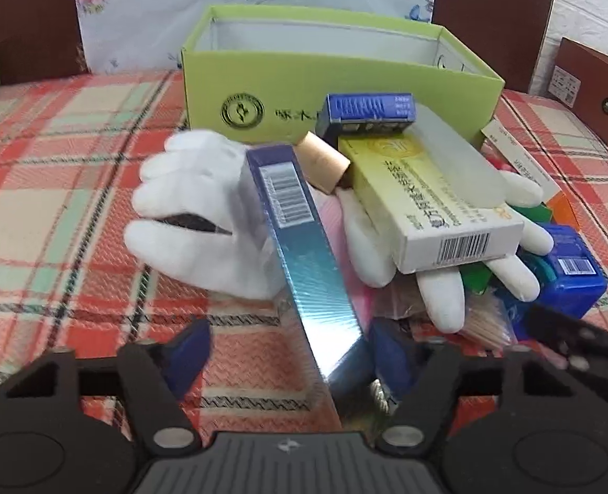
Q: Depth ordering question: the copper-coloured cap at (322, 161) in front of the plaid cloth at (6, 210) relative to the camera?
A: Yes
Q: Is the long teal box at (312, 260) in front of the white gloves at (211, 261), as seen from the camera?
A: Yes
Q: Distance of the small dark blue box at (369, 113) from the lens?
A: 22.2 cm
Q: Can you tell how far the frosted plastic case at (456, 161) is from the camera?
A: 20.1 cm
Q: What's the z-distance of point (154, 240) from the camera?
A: 17.4 cm
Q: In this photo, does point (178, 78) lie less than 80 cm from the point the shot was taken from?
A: Yes
